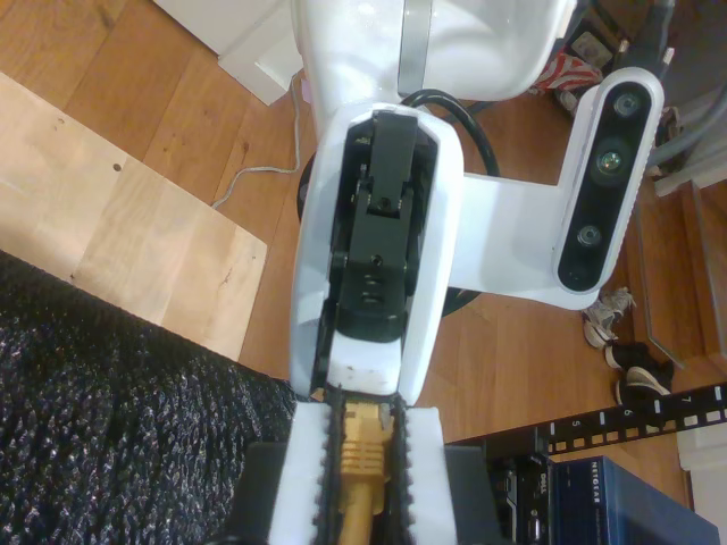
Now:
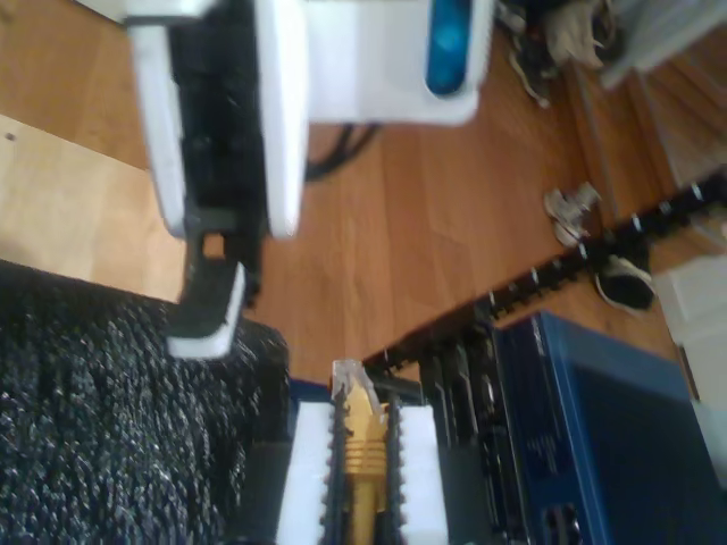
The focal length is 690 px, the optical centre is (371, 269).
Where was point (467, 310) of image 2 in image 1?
[525, 437]
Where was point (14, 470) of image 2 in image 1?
[67, 513]
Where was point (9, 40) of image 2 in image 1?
[107, 44]
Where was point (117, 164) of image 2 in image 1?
[208, 210]
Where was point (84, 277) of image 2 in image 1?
[158, 317]
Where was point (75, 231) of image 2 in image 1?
[158, 270]
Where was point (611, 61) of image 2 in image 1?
[669, 172]
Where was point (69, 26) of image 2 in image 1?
[165, 42]
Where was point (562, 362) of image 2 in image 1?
[616, 514]
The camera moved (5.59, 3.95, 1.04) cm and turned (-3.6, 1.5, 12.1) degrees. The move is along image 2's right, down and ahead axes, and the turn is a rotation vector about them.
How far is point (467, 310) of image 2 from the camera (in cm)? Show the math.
In image 1: (525, 437)
Lens distortion: small
With the camera's turn undone = (525, 437) rotated by (3.6, -1.5, -12.1) degrees = (531, 358)
Parallax in x = 531 - 467 = 64 px
Pixels from centre = 531 - 371 = 160 px
Depth = (focal length * move right - pixels from centre * move ahead) / parallax = (690 * 5.59 - 160 * 1.04) / 64 = (3857.1 - 166.4) / 64 = 3690.7 / 64 = 57.7 cm
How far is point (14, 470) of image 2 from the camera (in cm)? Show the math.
In image 1: (67, 513)
Lens distortion: small
With the camera's turn undone = (67, 513) rotated by (3.6, -1.5, -12.1) degrees = (106, 527)
Parallax in x = 106 - 14 = 92 px
Pixels from centre = 106 - 371 = -265 px
Depth = (focal length * move right - pixels from centre * move ahead) / parallax = (690 * 5.59 - (-265) * 1.04) / 92 = (3857.1 - (-275.6)) / 92 = 4132.7 / 92 = 44.9 cm
